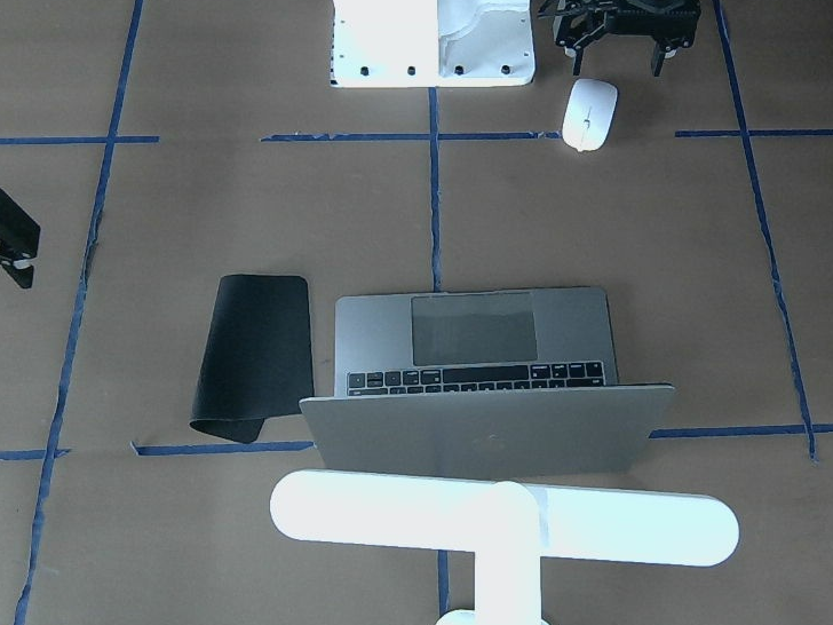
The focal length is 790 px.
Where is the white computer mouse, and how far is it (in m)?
(592, 104), 1.001 m
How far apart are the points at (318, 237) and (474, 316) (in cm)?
21.3
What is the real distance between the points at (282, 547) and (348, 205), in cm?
41.1
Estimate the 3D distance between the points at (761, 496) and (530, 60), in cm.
61.9
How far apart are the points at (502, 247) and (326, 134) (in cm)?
27.3
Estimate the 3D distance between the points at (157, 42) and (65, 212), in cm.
27.0
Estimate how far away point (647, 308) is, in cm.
91.3
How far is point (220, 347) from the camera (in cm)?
84.6
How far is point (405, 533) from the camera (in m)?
0.462
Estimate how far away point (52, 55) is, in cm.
101.9
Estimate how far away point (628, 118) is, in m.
1.016
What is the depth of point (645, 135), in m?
1.013
